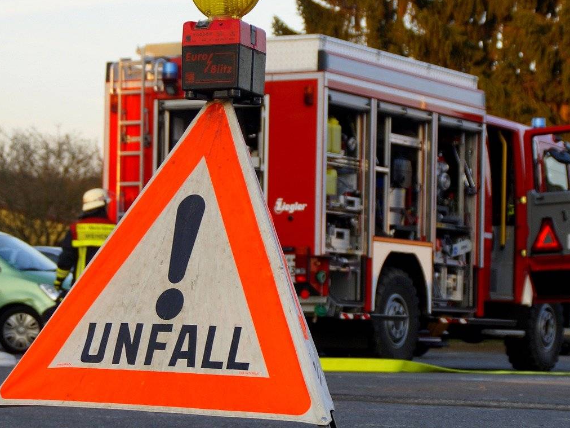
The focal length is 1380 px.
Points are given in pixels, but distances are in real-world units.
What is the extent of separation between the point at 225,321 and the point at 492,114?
3244 centimetres

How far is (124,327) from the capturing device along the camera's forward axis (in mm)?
5096

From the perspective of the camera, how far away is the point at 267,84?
1473 cm

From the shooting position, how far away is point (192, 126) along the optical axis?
5364 millimetres

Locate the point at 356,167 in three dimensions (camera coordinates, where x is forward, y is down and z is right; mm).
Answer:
(15234, -509, 793)

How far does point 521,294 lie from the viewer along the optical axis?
17796 mm

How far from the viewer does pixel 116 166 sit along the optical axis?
15.7m

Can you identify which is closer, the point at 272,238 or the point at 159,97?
the point at 272,238

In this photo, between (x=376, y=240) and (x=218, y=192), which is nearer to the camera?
(x=218, y=192)

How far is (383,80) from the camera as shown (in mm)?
15457

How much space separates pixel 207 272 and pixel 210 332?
0.23m

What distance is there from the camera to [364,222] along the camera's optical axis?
15235 mm

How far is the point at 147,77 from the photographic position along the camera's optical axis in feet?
50.4

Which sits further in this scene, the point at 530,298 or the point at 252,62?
the point at 530,298

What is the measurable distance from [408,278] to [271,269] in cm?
1085

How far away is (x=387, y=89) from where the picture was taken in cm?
1549

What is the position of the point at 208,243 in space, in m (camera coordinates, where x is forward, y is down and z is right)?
(5.13, 0.11, -0.28)

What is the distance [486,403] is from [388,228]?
18.6 ft

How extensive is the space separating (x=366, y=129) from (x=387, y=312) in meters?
2.06

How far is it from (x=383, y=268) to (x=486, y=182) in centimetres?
239

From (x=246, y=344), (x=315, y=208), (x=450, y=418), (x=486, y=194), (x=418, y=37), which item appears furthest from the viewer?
(x=418, y=37)

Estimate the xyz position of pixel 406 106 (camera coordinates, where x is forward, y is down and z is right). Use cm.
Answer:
(1573, -122, 139)

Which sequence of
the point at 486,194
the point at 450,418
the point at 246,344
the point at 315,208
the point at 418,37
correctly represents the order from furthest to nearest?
the point at 418,37, the point at 486,194, the point at 315,208, the point at 450,418, the point at 246,344
